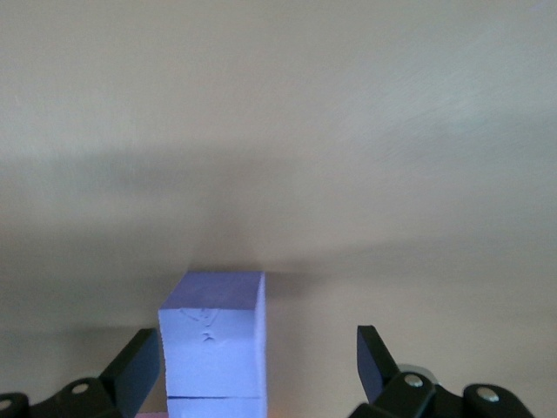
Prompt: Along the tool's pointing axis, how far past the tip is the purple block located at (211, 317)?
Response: Approx. 37 mm.

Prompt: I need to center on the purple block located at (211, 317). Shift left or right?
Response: It's left for the purple block located at (211, 317).

